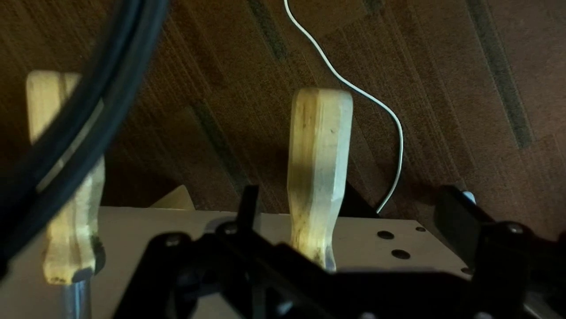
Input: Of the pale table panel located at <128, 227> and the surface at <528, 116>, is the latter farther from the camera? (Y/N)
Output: Y
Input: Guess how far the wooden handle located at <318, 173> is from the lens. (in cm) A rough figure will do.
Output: 19 cm
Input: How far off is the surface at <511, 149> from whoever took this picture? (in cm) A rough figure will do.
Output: 112 cm
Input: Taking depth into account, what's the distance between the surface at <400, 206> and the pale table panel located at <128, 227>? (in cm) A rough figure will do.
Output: 95 cm
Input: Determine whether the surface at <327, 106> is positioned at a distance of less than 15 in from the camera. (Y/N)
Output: Y
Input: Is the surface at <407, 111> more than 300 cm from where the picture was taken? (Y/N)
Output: N
